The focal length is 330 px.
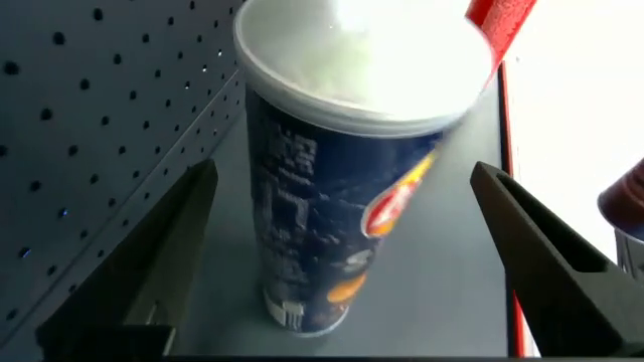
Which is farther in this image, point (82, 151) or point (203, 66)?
point (203, 66)

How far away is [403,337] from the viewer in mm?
236

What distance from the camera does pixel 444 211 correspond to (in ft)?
1.00

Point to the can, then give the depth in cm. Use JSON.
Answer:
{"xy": [322, 201], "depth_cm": 11.0}

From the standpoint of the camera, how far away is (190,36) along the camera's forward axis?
0.26 metres

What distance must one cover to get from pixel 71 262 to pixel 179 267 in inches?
6.35

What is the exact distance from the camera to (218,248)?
0.879ft

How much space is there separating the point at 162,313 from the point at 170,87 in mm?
216

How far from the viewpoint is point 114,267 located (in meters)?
0.08

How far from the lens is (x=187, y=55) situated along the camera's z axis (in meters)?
0.26

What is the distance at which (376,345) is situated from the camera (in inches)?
9.12

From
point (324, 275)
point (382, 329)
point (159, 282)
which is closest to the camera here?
point (159, 282)

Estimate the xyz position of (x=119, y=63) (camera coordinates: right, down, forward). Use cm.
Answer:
(-12.2, -7.6, 19.9)

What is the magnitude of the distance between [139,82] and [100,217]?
9.2cm

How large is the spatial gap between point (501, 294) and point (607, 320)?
0.711ft

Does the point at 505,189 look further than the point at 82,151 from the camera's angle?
No

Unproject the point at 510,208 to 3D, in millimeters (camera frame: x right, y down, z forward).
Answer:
(58, 6, 100)

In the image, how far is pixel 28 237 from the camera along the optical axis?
0.17 metres
